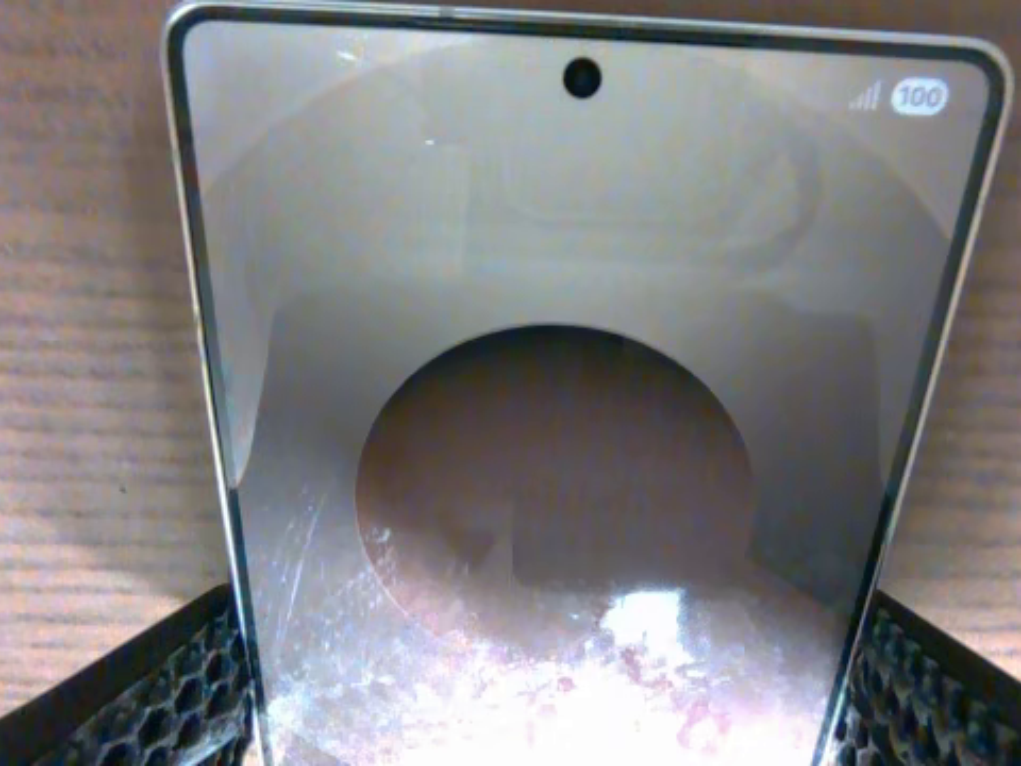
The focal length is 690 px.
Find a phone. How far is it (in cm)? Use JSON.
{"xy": [579, 235], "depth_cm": 7.1}
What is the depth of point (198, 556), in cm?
9.1
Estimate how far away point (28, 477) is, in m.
0.087
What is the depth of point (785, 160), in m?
0.069
